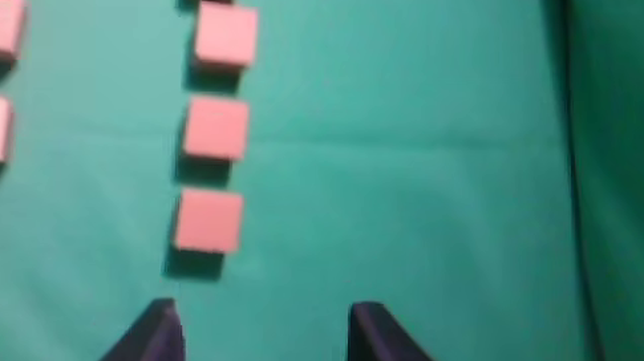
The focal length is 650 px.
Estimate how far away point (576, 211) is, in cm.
40.4
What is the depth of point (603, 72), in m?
0.38
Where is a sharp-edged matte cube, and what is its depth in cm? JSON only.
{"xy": [217, 124], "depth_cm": 33.8}
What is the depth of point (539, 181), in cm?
40.2
